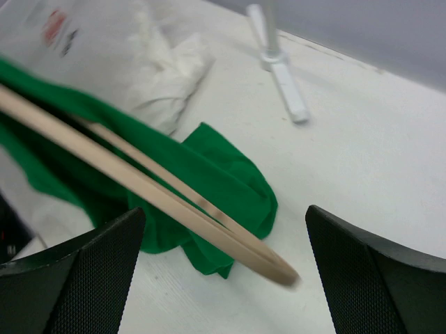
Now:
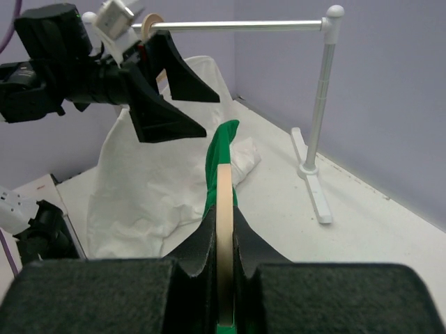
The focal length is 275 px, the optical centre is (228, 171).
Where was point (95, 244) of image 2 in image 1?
[26, 210]
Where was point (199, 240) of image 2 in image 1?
on the gripper
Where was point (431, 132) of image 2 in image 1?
out of view
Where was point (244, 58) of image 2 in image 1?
out of view
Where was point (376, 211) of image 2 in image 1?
[365, 90]
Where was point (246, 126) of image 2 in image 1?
[190, 19]
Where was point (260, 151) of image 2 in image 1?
[212, 48]
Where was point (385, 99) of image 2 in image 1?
out of view
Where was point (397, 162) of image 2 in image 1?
[388, 15]
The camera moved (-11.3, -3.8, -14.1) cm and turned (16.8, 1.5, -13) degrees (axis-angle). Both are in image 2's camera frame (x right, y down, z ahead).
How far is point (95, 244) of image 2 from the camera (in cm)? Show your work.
Match in image 1: (26, 210)
Lens distortion: small
Without the rotation = (26, 210) rotated by (-16.8, -1.5, 13) degrees = (-12, 246)
Parallax in x = -12 − 95 = -107 px
Pixels from centre = -12 − 228 = -240 px
Depth = (focal length × move right − pixels from centre × move ahead) ÷ parallax = (275 × (-11.3) − (-240) × (-14.1)) ÷ (-107) = (-3107.5 − 3384) ÷ (-107) = -6491.5 ÷ (-107) = 60.7 cm
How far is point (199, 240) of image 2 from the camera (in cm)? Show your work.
Match in image 1: it moves with the camera, so can't triangulate
Depth ≈ 9.6 cm
